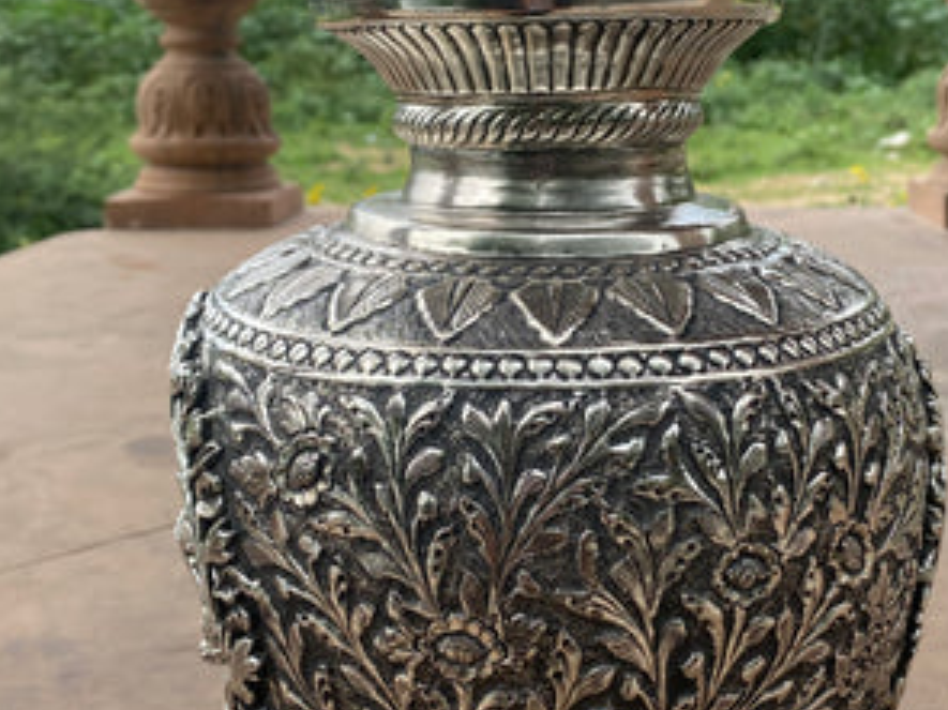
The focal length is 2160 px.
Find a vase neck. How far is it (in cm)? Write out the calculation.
Location: (551, 187)
Endpoints: (351, 213), (734, 207)
Span in pixels = √((734 - 351)² + (213 - 207)²) = 383 px
Actual span ≈ 12.3 cm
Depth = focal length · actual span / span in pixels = 2160 · 12.3 / 383 = 69.4 cm
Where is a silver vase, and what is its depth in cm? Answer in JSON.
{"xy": [551, 496], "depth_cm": 64.4}
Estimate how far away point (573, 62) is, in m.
0.678
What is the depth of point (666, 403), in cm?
65.2
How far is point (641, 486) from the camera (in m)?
0.646
